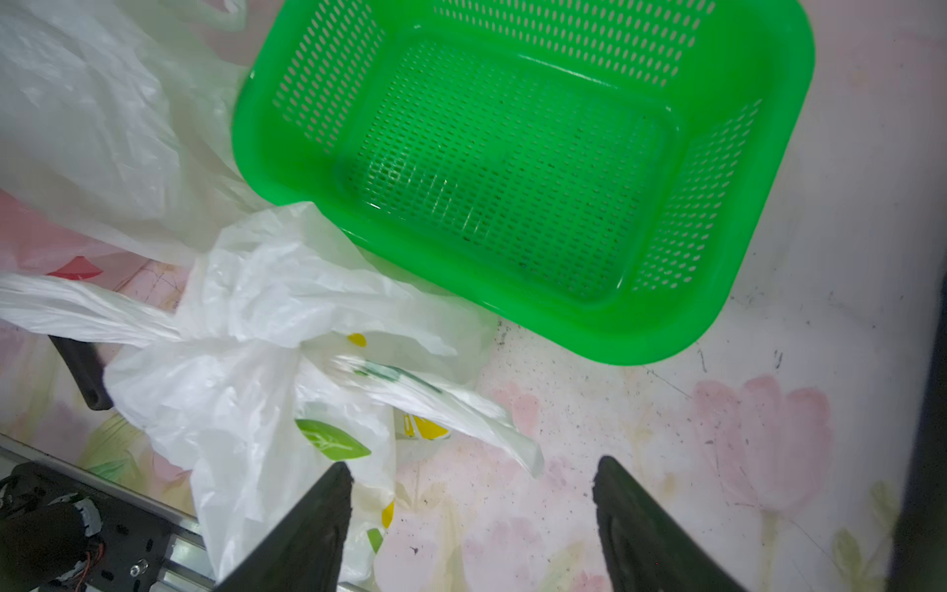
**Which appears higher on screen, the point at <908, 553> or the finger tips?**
The finger tips.

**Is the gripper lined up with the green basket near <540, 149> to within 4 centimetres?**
nope

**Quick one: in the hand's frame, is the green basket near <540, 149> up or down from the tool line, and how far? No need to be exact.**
Up by 2 inches.

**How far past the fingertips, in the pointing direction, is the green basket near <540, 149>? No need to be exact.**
Approx. 11 inches.

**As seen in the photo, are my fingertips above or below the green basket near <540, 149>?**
Below.

